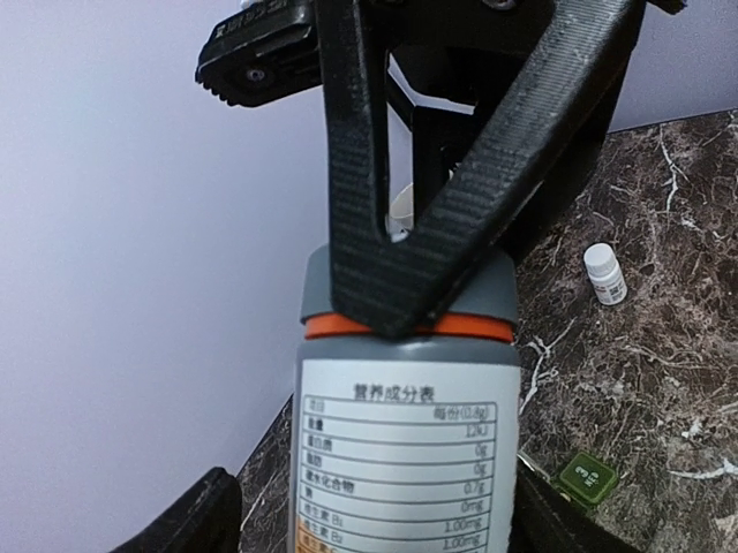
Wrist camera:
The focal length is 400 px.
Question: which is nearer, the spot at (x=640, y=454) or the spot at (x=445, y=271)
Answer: The spot at (x=445, y=271)

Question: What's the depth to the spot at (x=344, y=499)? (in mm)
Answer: 62 millimetres

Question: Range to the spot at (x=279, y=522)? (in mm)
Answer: 421 millimetres

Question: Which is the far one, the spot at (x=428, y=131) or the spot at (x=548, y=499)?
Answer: The spot at (x=428, y=131)

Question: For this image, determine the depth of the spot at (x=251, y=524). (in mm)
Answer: 444 millimetres

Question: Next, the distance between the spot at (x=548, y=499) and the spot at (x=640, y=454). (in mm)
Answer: 251 millimetres

